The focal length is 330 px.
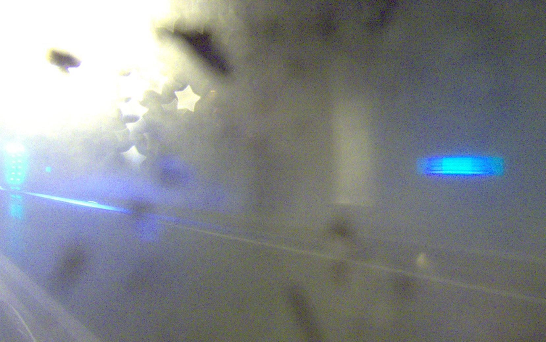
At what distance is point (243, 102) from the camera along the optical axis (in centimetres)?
908

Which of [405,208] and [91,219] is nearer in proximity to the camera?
[405,208]

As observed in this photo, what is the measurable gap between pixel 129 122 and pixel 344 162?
33.5 feet

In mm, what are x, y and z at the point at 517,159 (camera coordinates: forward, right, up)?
(4912, 3756, 174)

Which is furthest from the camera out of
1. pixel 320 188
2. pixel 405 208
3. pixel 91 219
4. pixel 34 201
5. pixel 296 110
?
pixel 34 201

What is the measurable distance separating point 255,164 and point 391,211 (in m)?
3.94

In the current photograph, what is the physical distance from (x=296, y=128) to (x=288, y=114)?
43 cm

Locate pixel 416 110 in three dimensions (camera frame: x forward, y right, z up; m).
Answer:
(5.89, 2.62, 1.08)

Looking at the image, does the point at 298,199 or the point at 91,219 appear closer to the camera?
the point at 298,199

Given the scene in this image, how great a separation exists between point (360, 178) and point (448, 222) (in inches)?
72.9

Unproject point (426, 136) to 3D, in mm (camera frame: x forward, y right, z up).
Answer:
(5826, 2775, 599)

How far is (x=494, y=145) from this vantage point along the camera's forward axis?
511 cm

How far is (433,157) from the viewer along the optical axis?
5742 millimetres

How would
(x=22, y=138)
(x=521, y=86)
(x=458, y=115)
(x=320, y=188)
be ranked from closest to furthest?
(x=521, y=86) < (x=458, y=115) < (x=320, y=188) < (x=22, y=138)

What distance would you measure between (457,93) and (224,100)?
620 centimetres

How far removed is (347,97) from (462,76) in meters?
2.19

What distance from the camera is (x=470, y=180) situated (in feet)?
17.3

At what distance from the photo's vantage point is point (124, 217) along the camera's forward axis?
1081 cm

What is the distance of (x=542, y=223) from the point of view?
463cm

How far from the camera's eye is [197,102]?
10422 mm

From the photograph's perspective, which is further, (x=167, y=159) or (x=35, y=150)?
(x=35, y=150)

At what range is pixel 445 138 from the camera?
561cm

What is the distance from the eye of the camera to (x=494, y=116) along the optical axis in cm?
511
